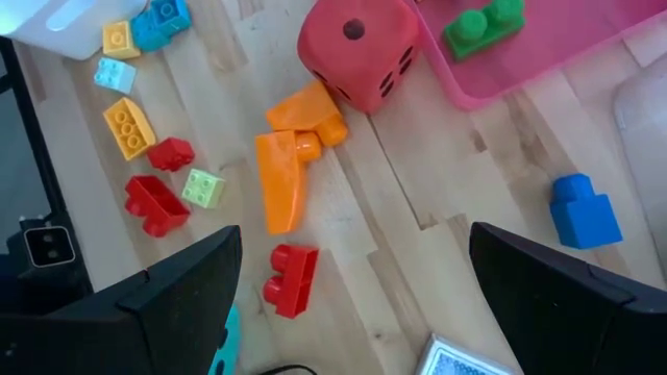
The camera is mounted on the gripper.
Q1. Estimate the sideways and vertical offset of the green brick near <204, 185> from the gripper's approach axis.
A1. Left by 14.1 cm / down by 6.4 cm

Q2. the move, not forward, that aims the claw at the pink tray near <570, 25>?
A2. Right by 20.5 cm / up by 8.6 cm

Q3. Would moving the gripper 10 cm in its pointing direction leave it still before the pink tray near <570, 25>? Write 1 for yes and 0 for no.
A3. 1

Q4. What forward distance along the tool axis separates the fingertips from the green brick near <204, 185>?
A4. Roughly 22.5 cm

